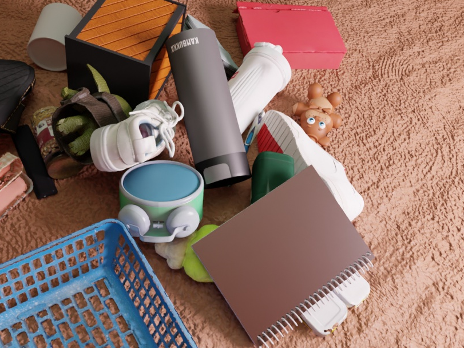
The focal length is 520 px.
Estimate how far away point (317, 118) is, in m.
0.929
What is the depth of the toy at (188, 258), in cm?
75.9
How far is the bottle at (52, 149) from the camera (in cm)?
81.6
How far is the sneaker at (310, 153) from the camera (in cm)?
88.5
